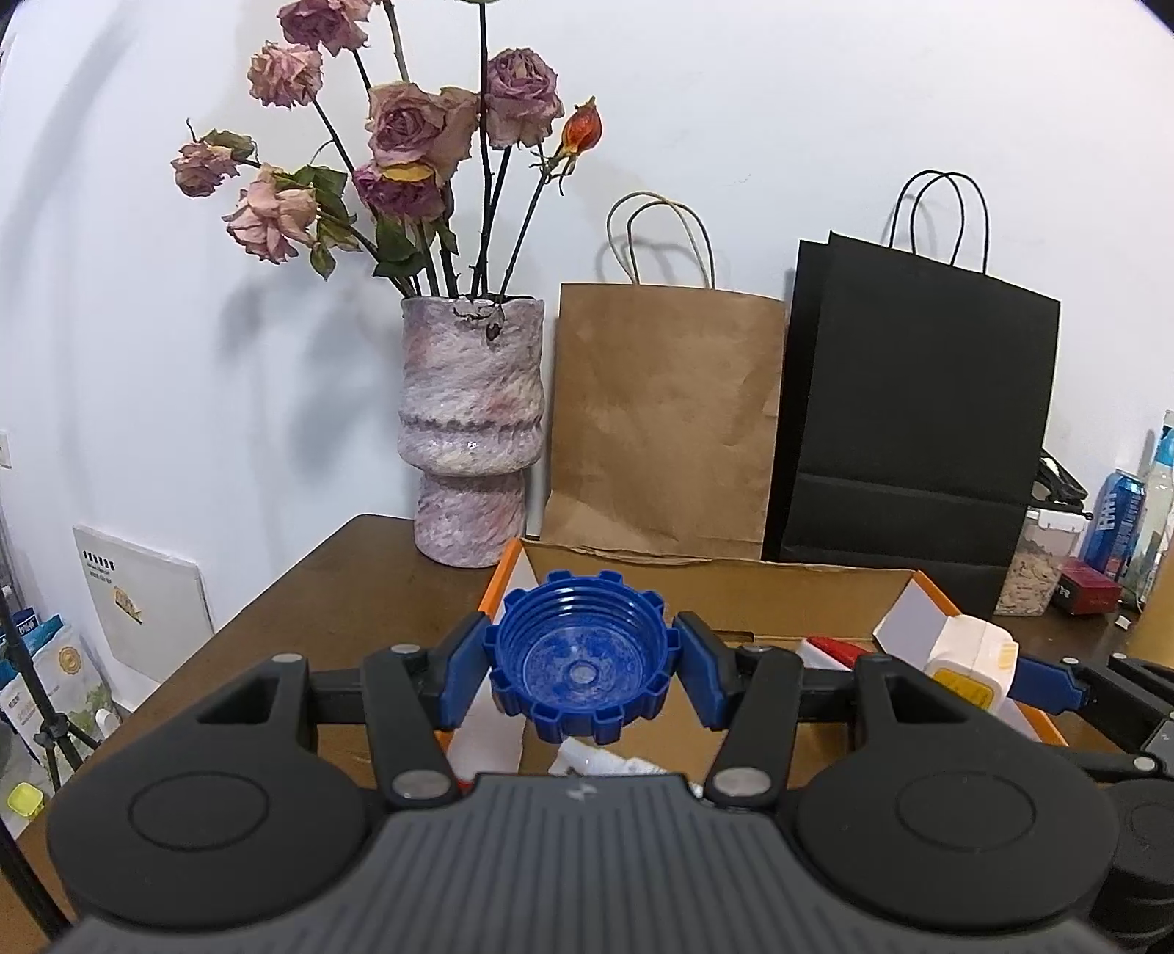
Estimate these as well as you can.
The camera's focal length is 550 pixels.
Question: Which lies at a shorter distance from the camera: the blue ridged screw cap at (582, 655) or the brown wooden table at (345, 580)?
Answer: blue ridged screw cap

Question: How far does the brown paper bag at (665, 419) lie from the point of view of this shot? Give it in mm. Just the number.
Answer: 465

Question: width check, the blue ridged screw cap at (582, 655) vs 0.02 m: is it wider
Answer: yes

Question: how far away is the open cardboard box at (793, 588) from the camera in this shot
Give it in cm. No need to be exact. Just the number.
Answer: 40

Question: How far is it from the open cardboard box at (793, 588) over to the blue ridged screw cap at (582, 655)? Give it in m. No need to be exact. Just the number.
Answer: 0.30

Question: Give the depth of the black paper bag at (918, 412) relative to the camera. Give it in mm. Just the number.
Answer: 391

